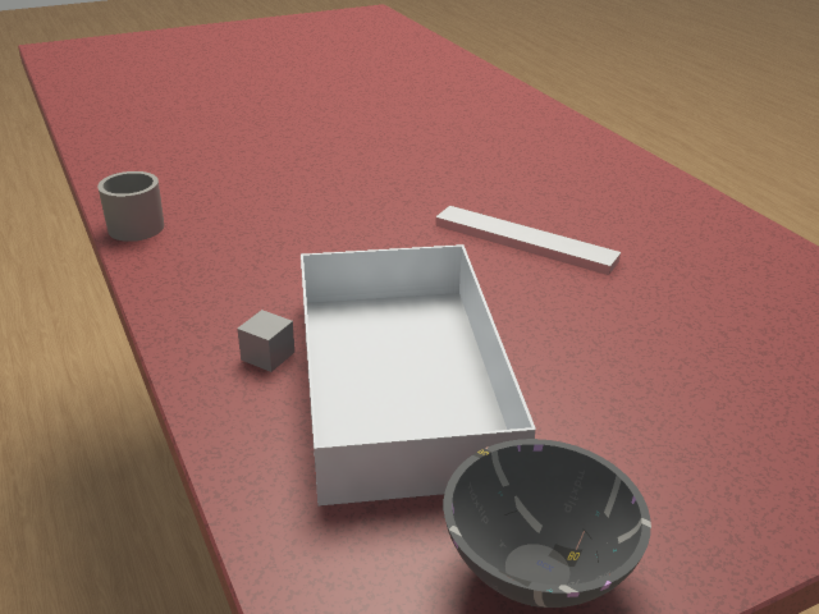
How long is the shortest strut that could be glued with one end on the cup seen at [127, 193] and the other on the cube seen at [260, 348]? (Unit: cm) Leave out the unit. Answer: 21
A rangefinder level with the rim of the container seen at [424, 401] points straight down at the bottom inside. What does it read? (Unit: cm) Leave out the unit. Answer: 5
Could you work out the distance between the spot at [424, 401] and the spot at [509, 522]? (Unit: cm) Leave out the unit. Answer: 13
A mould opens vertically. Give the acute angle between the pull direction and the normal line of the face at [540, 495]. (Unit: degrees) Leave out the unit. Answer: 53
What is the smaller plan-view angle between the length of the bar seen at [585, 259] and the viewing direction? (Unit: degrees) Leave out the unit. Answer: 60
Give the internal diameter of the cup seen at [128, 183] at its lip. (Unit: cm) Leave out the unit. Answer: 5
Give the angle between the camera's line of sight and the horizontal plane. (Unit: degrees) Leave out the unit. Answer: 33
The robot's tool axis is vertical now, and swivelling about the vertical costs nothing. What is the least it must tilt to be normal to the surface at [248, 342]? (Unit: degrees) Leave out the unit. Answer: 90
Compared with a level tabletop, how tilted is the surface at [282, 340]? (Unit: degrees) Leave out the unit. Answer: 90
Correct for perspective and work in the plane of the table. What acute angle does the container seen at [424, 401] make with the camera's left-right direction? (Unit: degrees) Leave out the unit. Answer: 82
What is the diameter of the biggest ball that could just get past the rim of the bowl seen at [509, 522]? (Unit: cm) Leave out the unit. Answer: 10
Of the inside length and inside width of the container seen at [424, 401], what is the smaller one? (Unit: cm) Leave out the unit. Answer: 13
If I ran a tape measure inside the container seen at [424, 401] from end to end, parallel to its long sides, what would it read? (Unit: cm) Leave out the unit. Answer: 23
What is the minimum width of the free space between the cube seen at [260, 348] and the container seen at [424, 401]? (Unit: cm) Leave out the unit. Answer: 1
